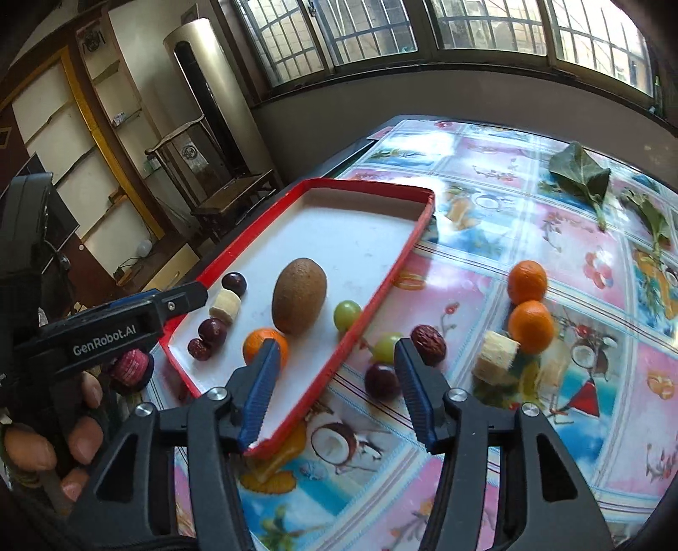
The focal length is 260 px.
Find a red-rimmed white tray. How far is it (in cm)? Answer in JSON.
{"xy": [361, 228], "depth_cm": 28.2}
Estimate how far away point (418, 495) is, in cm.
10.8
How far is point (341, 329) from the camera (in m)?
0.193
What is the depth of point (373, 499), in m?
0.113
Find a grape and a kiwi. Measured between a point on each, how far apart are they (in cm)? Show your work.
Grape: at (347, 310), depth ≈ 19.0 cm
Kiwi: at (300, 291), depth ≈ 19.2 cm
Offset in the image plane ≈ 3.7 cm
Depth offset = 19.2 − 19.0 = 0.2 cm
Straight-line distance = √(offset in the image plane² + depth offset²) = √(3.7² + 0.2²) = 3.7 cm
